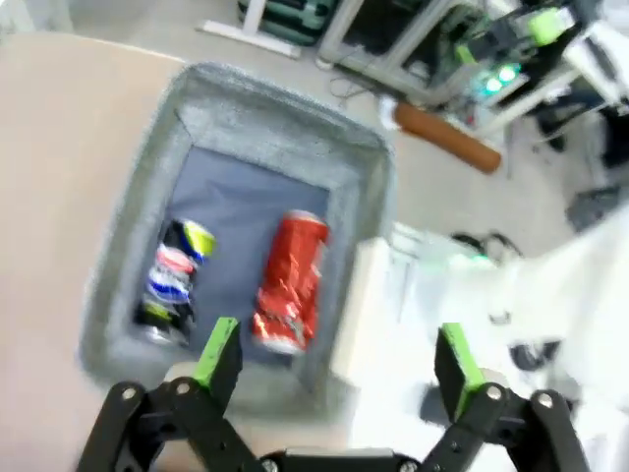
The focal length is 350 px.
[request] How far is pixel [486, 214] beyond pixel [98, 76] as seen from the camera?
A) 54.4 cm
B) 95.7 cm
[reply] B
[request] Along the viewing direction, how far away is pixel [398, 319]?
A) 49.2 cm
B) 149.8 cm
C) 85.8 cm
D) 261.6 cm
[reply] A
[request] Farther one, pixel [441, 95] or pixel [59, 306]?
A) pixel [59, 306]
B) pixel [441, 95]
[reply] B
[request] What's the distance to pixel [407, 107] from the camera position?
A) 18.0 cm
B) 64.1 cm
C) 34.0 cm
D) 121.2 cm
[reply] D
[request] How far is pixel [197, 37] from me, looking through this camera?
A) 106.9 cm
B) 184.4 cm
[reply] A
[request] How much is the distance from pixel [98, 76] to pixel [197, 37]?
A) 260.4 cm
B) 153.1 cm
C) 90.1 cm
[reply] C
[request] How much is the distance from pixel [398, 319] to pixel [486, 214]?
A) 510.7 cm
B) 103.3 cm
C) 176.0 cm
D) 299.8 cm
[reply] B
